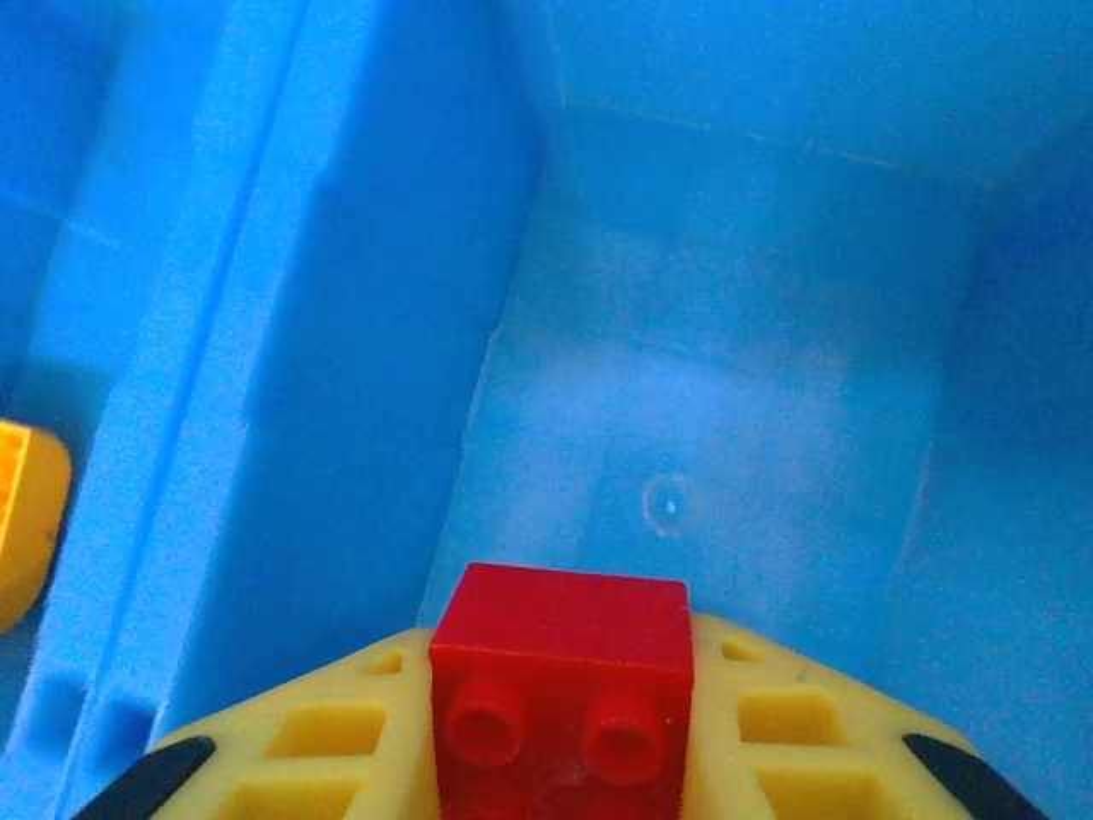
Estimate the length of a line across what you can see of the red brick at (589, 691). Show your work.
Real span: about 2.9 cm
Edge pixels: (432, 691), (692, 691)
Span in the image = 692 - 432 = 260 px
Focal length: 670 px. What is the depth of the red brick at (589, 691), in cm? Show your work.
Depth = focal length * real span / span in the image = 670 * 2.9 / 260 = 7.5 cm
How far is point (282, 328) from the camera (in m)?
0.10
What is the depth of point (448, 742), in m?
0.07
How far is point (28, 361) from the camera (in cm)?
21.9
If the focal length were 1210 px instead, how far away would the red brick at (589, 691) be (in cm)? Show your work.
Depth = focal length * real span / span in the image = 1210 * 2.9 / 260 = 13.5 cm
